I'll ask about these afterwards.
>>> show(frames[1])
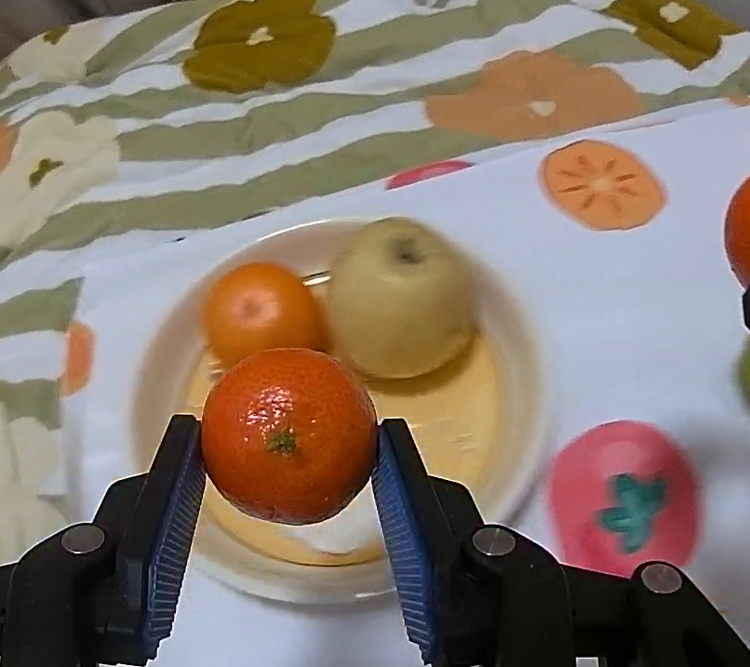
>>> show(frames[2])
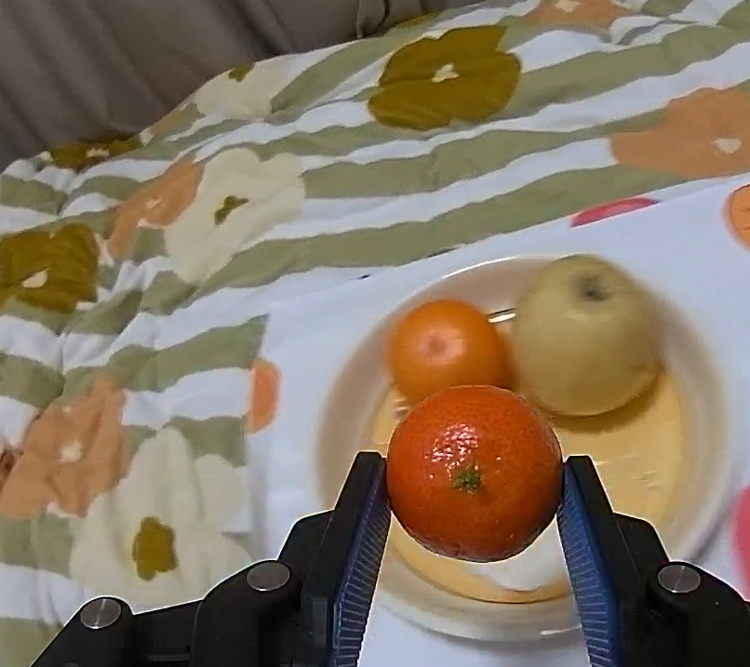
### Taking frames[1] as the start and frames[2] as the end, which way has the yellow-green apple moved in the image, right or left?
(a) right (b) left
(a) right

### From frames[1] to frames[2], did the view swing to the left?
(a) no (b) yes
(b) yes

